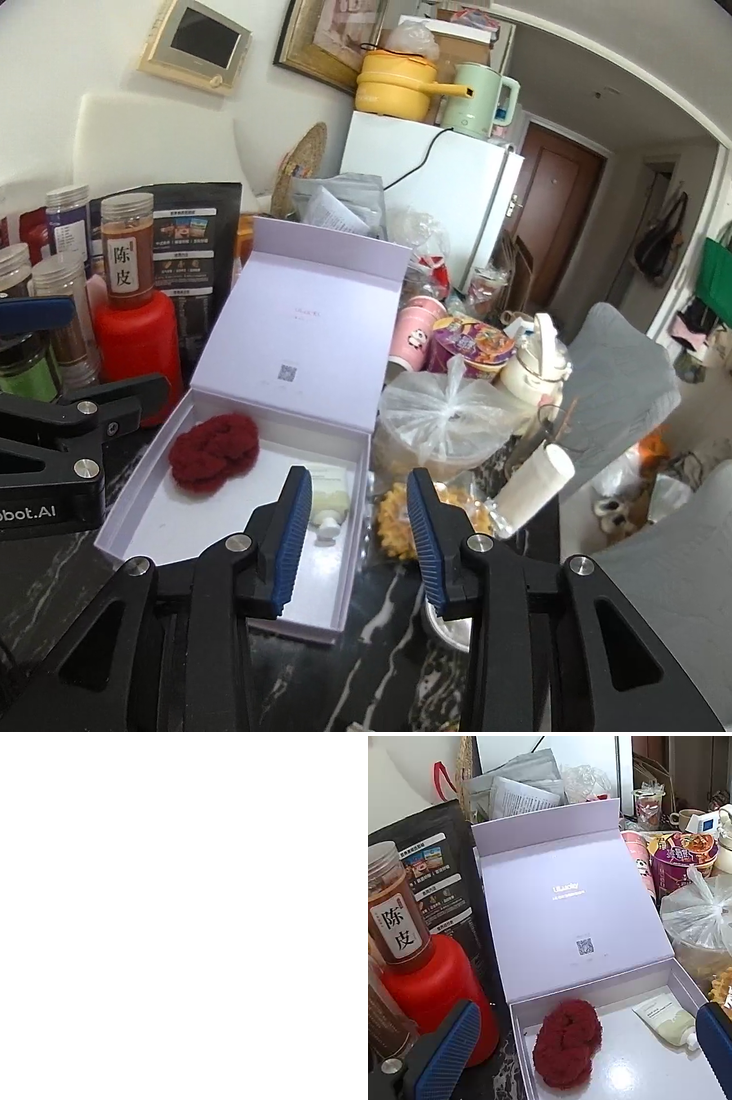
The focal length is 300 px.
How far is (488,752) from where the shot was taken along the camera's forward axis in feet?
2.871

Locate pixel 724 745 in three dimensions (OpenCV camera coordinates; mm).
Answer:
(1561, -1614, 2120)

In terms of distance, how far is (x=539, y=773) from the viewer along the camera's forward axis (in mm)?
533

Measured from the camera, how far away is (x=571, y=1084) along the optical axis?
0.290 metres

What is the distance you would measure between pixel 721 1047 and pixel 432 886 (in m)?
0.344

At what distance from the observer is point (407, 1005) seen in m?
0.264

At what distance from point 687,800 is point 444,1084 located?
12.381ft

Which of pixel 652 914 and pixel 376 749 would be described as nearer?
pixel 652 914

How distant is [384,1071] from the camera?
2.82 inches

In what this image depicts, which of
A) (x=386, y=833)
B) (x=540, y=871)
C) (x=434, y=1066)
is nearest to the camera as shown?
(x=434, y=1066)

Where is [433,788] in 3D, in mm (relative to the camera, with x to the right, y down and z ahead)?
(-320, -344, 722)

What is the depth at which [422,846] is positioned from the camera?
13.07 inches

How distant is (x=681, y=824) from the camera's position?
74.3 cm

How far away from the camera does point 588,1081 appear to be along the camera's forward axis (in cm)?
31.0

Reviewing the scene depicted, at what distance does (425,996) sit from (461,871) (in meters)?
0.164

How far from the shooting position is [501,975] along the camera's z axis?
1.200ft

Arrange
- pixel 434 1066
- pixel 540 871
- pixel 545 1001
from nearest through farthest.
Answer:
1. pixel 434 1066
2. pixel 545 1001
3. pixel 540 871

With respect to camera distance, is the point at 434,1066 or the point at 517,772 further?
the point at 517,772

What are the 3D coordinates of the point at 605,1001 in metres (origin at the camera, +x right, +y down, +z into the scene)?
(0.072, 0.109, 0.384)

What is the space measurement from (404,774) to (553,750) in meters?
0.492

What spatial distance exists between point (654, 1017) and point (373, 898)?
33.9 centimetres

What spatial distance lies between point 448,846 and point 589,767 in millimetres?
468

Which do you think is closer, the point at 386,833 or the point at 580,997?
the point at 386,833
